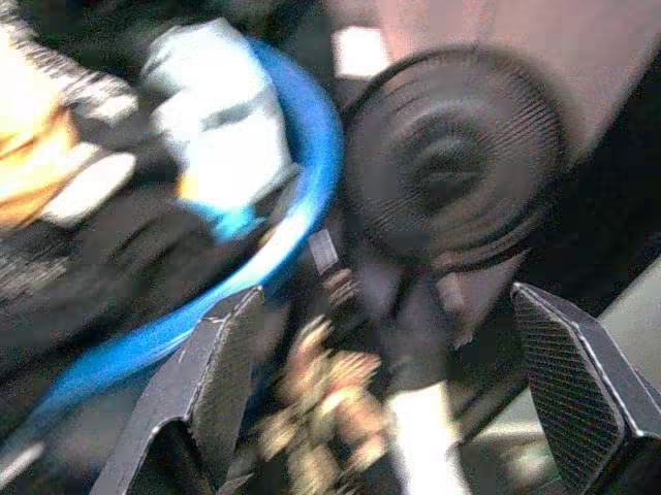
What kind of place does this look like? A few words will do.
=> A cluttered indoor room
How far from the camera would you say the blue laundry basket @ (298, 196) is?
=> Measured from the camera, the blue laundry basket @ (298, 196) is 26.8 cm away.
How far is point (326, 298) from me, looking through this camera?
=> The depth of point (326, 298) is 41.1 cm.
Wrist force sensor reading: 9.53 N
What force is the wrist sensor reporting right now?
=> 9.53 N
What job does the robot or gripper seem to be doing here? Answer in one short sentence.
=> It may be handling laundry, though the blurry photo doesn't show it holding anything.
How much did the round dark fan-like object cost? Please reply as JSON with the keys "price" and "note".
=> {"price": null, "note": "The photo can't tell what it cost."}
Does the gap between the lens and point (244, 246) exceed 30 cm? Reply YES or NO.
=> NO
